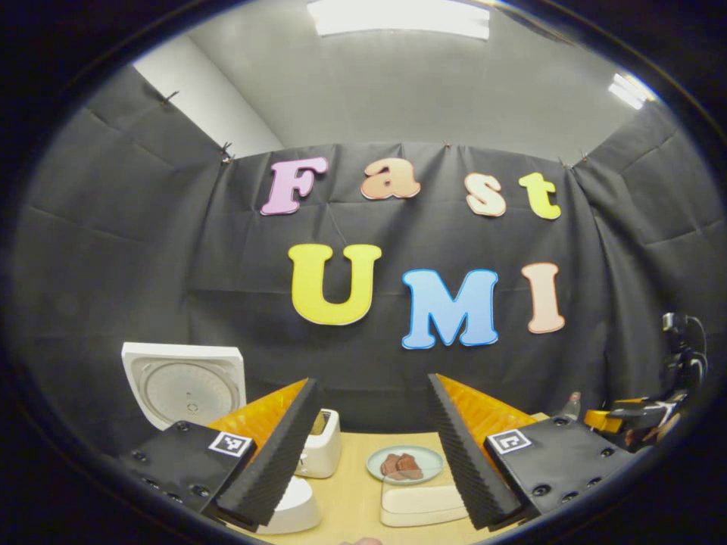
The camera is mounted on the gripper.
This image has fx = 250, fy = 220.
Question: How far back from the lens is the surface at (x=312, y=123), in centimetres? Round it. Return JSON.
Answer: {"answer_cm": 241}

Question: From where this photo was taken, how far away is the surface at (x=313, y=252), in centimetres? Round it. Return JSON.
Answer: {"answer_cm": 97}

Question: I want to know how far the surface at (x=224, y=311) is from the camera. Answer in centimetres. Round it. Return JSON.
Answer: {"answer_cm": 93}

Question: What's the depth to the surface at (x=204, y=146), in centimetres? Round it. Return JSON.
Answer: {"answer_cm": 100}

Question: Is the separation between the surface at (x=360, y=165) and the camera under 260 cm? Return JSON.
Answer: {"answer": true}

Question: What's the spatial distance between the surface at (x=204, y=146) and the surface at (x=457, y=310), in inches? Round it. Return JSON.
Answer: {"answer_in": 64}

